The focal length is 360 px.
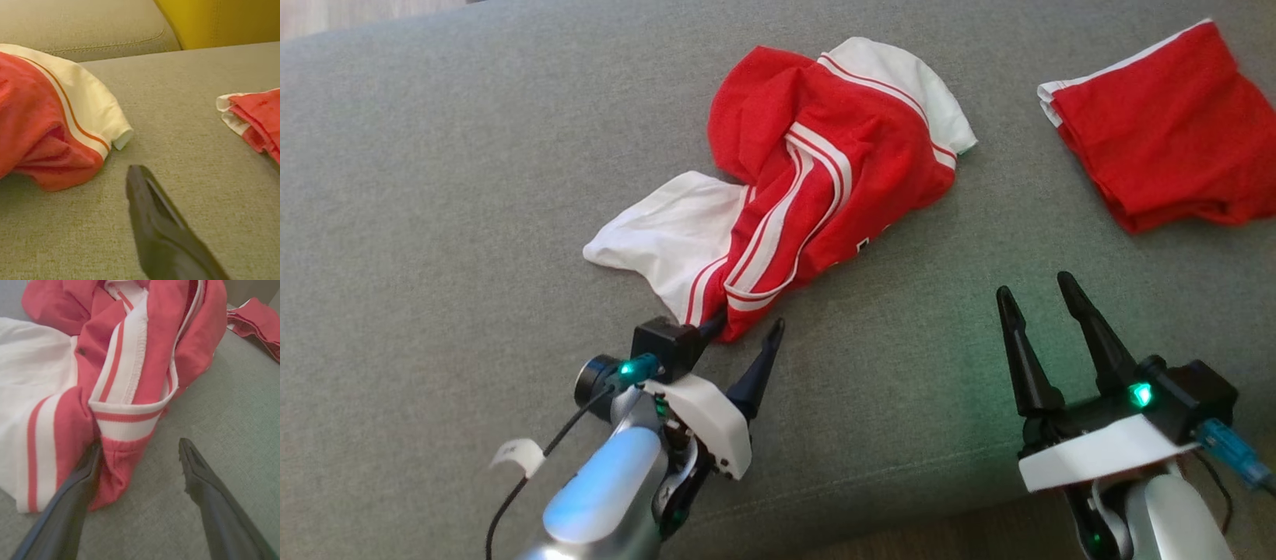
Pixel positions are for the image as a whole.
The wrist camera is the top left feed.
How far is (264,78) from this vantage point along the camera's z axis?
0.38 metres

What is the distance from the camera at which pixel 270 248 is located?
8.44 inches

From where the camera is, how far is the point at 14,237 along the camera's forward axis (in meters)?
0.21

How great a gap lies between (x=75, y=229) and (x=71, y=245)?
0.01m

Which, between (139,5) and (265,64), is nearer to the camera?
(265,64)

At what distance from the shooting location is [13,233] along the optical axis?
0.698ft

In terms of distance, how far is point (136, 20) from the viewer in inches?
26.98

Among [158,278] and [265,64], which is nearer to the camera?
[158,278]

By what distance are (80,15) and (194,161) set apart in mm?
517

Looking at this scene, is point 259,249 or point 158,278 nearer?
point 158,278

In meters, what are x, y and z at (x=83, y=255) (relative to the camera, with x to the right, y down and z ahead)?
(-0.032, 0.066, 0.204)

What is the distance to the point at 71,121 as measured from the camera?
0.26 m

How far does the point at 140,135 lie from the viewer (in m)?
0.29

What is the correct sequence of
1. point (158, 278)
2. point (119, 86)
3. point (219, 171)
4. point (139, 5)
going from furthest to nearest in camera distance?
point (139, 5) → point (119, 86) → point (219, 171) → point (158, 278)

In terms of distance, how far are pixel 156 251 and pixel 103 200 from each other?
15.7cm

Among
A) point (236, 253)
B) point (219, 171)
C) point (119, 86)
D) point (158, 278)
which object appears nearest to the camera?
point (158, 278)

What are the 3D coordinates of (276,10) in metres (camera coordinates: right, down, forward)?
(0.193, -0.189, 0.591)

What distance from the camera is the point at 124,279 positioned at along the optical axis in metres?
0.19

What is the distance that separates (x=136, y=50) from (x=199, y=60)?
0.751ft

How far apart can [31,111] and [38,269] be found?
9.5 centimetres

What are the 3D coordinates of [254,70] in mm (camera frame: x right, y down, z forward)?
(110, -70, 402)

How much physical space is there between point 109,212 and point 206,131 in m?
0.11

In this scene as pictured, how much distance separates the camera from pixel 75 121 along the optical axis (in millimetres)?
263
